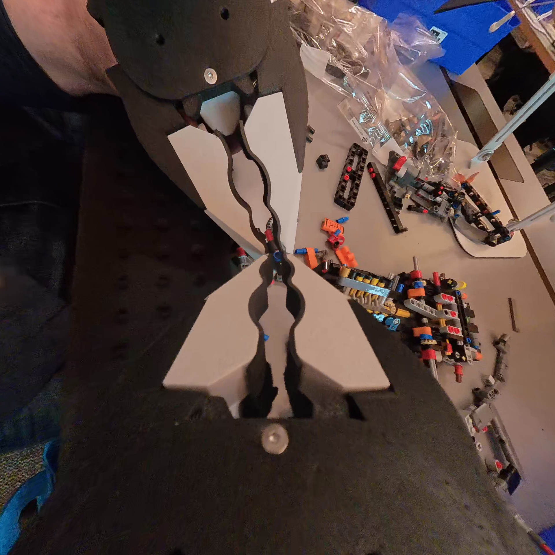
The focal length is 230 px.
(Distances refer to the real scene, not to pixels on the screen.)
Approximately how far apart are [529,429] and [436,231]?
251mm

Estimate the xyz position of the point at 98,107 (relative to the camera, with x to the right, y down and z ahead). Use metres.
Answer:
(-0.137, -0.130, 0.178)

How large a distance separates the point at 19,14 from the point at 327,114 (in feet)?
0.954

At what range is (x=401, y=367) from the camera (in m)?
0.069

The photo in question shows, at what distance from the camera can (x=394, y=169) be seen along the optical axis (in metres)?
0.311

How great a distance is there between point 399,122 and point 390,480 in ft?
1.247

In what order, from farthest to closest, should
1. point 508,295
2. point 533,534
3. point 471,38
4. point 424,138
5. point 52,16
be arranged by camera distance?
1. point 471,38
2. point 508,295
3. point 424,138
4. point 533,534
5. point 52,16

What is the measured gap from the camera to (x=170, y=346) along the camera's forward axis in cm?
7.4

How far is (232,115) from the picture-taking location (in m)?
0.141

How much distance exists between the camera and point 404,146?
0.313 m

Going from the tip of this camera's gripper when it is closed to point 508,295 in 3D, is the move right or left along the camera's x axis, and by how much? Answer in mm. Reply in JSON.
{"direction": "right", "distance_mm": 328}

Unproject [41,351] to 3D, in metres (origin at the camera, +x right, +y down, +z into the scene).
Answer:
(-0.215, 0.067, 0.212)

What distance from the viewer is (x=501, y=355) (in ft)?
0.915

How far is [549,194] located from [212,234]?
7.253ft

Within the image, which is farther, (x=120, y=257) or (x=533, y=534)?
(x=533, y=534)

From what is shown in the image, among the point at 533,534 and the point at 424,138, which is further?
the point at 424,138

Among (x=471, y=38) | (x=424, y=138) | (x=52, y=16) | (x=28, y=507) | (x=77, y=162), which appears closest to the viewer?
(x=52, y=16)

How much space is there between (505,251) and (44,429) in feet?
2.088

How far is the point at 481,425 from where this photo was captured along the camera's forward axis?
0.721 feet

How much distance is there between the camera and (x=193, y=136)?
12.2 cm

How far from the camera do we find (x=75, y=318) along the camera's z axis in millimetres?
139

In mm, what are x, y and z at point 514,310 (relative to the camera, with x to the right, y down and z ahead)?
(323, 44, 318)

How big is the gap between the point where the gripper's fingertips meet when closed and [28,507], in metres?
0.847

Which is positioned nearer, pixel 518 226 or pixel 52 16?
pixel 52 16

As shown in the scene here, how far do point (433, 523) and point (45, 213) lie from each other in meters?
0.333

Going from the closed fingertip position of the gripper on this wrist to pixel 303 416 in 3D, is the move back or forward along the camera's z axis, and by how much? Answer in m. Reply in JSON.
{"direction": "forward", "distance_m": 0.027}

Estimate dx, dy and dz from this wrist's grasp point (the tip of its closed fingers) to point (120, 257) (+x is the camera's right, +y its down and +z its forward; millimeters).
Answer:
(-106, 2, 3)
